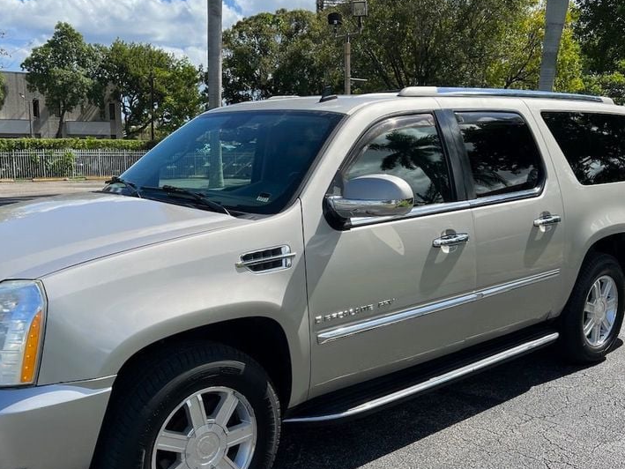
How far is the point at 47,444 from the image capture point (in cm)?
230

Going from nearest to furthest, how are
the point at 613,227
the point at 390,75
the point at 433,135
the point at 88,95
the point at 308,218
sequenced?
the point at 308,218, the point at 433,135, the point at 613,227, the point at 390,75, the point at 88,95

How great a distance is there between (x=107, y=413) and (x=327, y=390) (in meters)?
1.18

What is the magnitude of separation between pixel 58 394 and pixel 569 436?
2.91m

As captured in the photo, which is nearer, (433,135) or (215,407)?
(215,407)

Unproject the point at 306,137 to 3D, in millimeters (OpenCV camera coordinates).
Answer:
(-34, -500, 3506)

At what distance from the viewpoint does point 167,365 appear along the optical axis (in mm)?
2594

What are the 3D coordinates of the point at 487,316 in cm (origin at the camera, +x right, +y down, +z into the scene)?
(103, 48, 398)

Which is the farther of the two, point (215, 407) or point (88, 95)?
point (88, 95)

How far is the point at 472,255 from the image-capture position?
3.79 metres

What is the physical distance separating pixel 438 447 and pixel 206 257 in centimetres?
185

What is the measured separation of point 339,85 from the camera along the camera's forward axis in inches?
1438

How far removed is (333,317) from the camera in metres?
3.16

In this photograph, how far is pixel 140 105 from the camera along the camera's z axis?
208 ft

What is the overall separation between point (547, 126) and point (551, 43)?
10.2 metres

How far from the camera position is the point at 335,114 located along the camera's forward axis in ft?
11.7

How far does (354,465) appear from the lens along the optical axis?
3478 millimetres

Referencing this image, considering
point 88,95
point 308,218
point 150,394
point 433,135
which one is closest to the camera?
point 150,394

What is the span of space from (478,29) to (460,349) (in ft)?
87.9

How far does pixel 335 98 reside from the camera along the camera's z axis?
3.90 metres

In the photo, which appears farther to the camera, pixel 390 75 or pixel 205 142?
pixel 390 75

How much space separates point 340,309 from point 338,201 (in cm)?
52

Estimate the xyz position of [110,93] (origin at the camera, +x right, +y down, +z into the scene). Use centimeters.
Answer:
(-1896, -1317, 6255)
